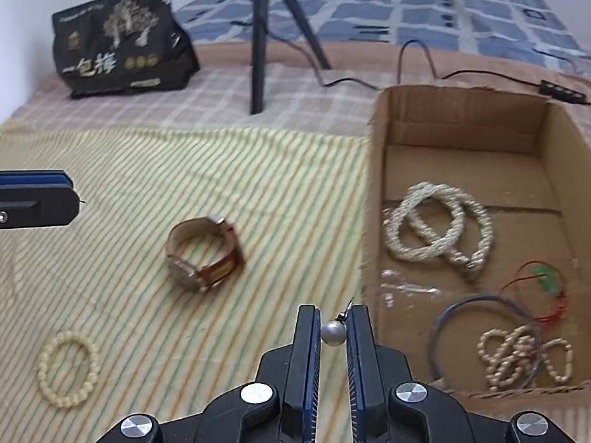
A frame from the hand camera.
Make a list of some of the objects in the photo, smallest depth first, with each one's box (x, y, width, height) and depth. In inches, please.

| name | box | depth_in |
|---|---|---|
| pearl bracelet | [37, 332, 62, 77] | 7.8 |
| red string bracelet | [499, 259, 70, 66] | 9.1 |
| brown wristwatch | [165, 215, 79, 77] | 10.0 |

